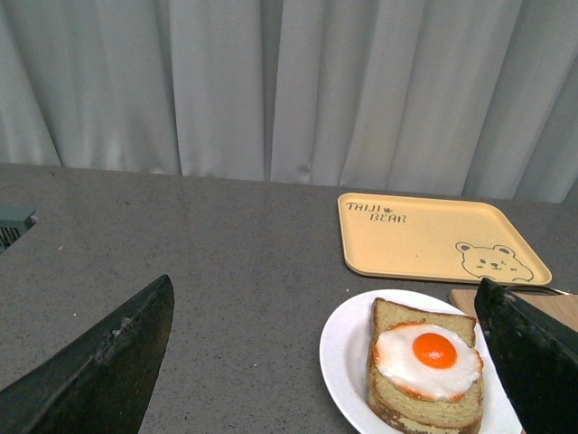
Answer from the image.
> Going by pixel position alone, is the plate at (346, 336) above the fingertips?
No
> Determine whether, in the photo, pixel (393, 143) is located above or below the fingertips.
Above
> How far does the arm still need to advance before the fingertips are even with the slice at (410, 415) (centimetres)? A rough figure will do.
About 10 centimetres
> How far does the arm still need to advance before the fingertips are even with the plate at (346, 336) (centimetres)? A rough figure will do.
About 20 centimetres
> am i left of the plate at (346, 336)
Yes
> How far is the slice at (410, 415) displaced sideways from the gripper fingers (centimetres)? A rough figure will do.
Right 9 centimetres
